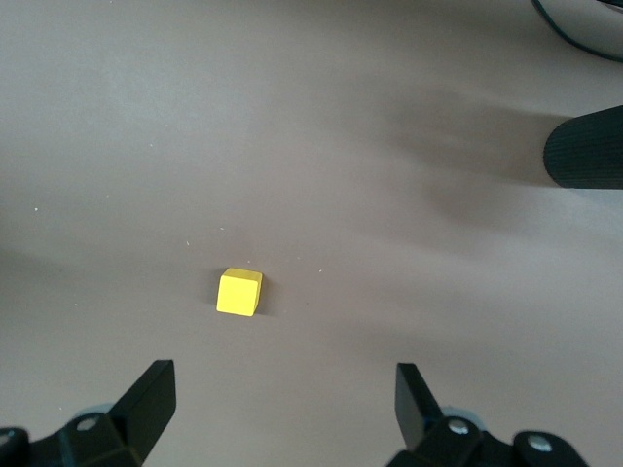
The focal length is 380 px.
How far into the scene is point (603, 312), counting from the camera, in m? Approximately 0.547 meters
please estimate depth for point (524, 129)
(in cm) Approximately 50.8 centimeters
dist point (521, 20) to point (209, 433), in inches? Approximately 29.0 inches
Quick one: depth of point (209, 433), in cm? Approximately 58.3 centimeters
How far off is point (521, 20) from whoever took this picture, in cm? Approximately 48.7 centimeters
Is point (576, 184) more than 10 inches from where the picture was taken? Yep
